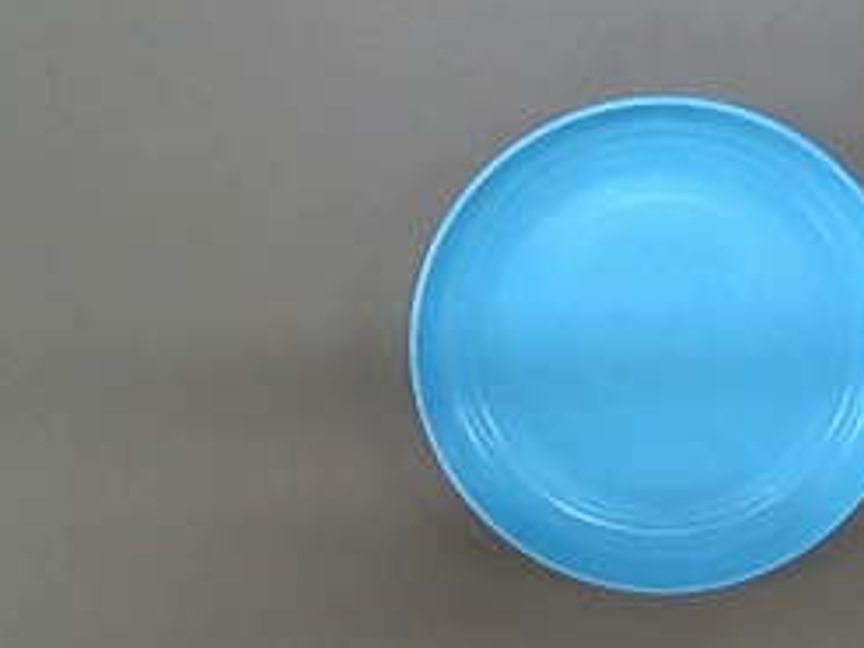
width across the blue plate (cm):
19.5
